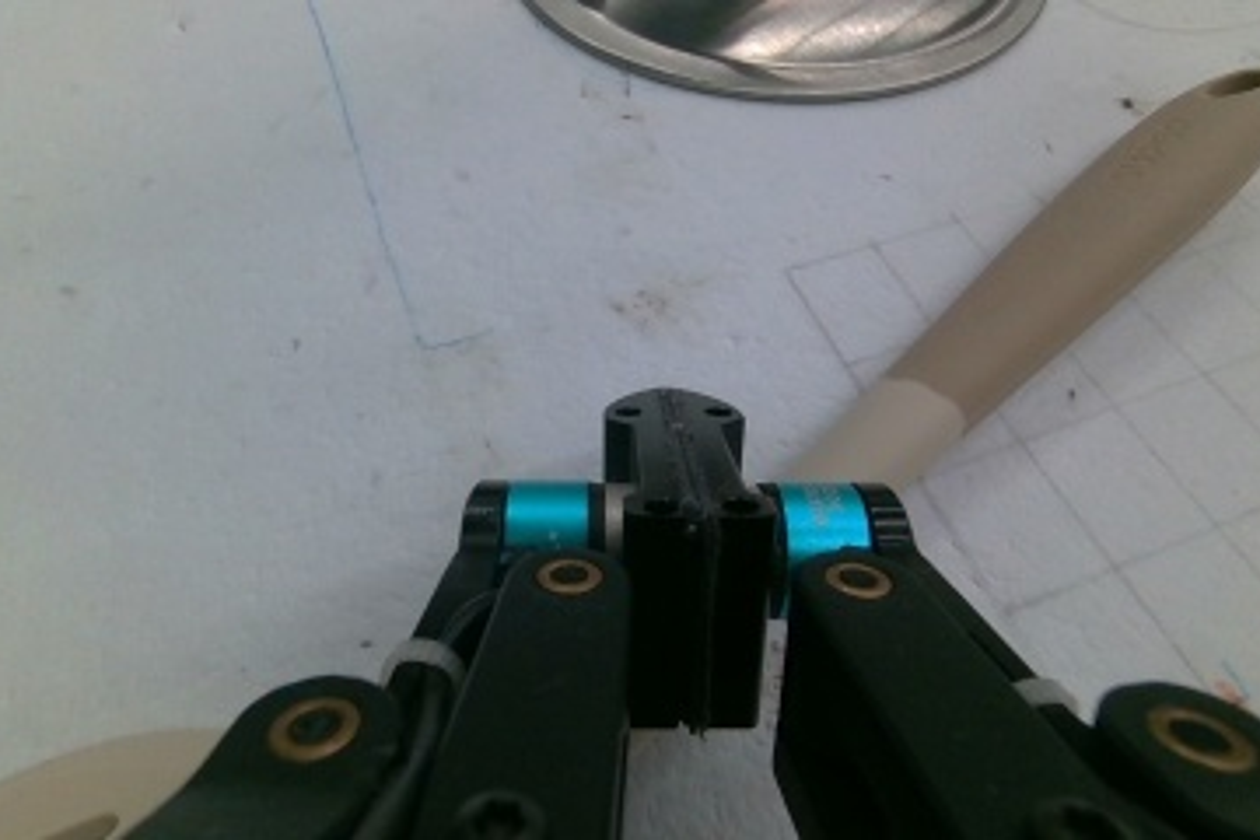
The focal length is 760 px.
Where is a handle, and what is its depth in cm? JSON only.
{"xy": [1079, 246], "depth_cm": 13.1}
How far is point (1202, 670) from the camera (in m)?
0.11
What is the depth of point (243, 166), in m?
0.17
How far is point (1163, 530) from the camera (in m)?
0.12
